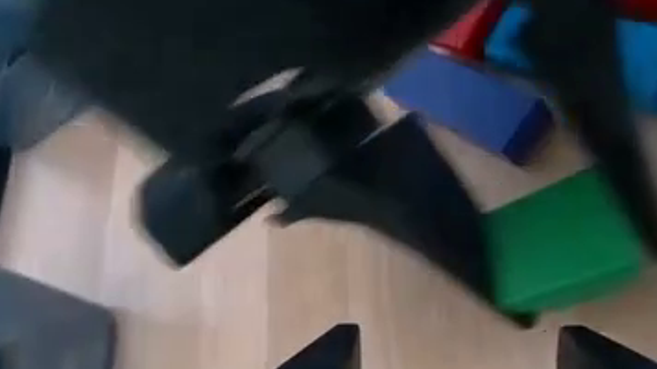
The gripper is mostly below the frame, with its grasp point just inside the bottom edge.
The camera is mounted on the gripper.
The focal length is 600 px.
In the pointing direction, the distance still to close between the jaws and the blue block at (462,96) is 14.8 centimeters.
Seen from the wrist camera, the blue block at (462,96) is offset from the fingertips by 1.3 centimeters right.
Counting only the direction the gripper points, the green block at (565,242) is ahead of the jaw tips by 5.7 centimeters.
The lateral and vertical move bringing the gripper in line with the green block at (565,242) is 3.4 centimeters right and 0.4 centimeters up.
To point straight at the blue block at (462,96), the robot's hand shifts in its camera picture up.
